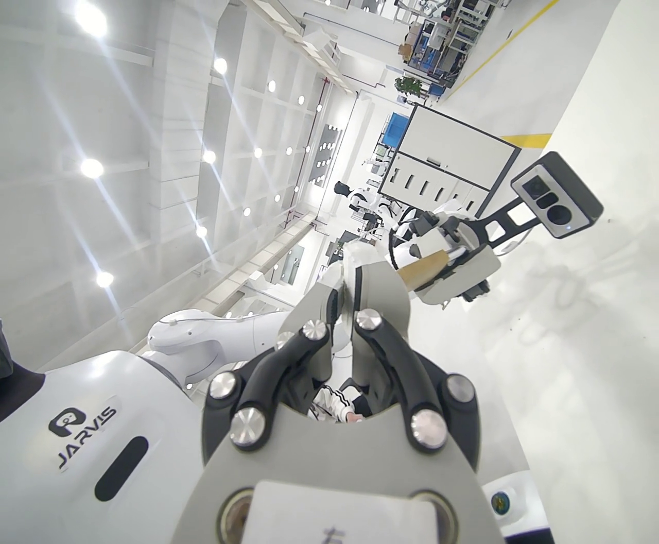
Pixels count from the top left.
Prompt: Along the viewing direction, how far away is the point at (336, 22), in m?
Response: Its depth is about 4.305 metres.

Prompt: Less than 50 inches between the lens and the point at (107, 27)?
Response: no

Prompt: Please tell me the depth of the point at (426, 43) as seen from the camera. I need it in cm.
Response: I'd say 422.8 centimetres.

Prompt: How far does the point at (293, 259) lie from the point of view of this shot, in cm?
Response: Depth: 608.8 centimetres.

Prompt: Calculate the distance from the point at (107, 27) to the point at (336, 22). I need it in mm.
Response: The distance is about 3767 millimetres.

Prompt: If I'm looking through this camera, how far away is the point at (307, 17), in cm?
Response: The camera is 425.2 centimetres from the point at (307, 17).

